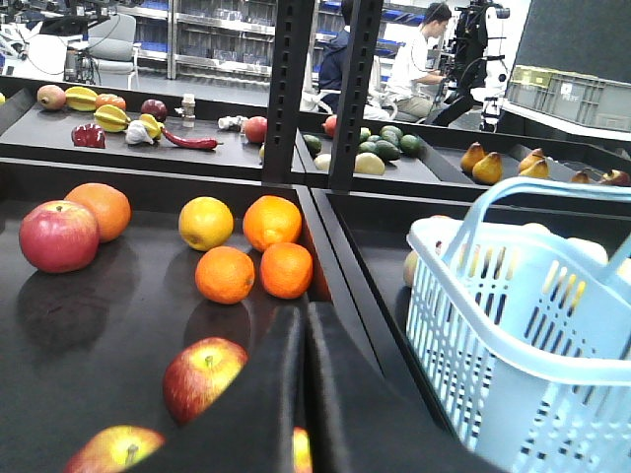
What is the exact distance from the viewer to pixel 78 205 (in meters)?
0.661

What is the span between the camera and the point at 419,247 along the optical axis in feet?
1.742

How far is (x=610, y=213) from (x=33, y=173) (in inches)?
47.08

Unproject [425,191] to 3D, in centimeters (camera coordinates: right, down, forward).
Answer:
(25.7, -5.1, 104.1)

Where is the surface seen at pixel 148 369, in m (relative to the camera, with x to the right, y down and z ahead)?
(-0.160, 0.158, 0.503)

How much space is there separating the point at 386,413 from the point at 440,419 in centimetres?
43.2

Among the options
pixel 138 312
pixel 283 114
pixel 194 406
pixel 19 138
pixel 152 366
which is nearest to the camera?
pixel 194 406

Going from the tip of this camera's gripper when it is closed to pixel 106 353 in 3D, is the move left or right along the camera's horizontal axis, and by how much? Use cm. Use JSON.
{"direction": "left", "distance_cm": 20.8}

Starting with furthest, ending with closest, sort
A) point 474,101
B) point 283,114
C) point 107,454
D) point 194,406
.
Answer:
point 474,101, point 283,114, point 194,406, point 107,454

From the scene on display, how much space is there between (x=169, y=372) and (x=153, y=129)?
38.62 inches

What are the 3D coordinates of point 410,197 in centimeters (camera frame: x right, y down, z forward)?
(20.7, -3.5, 95.2)

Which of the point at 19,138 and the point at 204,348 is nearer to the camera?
the point at 204,348

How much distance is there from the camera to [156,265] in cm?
70.6

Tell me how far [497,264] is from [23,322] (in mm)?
568

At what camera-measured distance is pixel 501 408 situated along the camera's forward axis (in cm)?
39.3

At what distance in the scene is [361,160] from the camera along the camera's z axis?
3.872 ft

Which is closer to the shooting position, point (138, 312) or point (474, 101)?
point (138, 312)

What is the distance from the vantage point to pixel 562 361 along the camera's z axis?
0.344 meters

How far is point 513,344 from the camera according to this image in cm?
35.8

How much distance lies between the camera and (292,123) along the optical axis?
2.983 feet

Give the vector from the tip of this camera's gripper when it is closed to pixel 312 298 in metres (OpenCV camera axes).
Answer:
(0.010, 0.080, 0.528)

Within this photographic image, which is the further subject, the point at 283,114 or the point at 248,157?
the point at 248,157

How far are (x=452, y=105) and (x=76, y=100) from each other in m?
1.937

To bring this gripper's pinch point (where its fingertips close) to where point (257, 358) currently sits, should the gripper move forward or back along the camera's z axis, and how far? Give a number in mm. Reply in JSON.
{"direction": "back", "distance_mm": 29}

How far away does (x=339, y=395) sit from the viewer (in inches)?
3.07

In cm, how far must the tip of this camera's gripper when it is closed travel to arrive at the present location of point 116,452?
25.8

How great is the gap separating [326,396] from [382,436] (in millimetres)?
15
